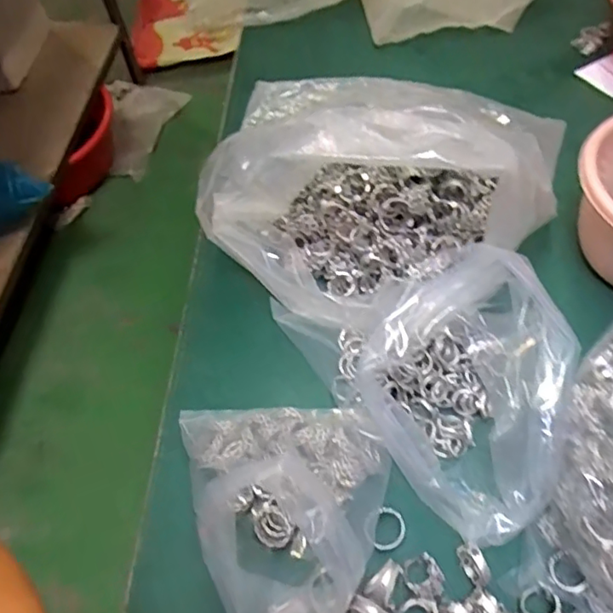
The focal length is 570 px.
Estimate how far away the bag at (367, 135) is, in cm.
39.0
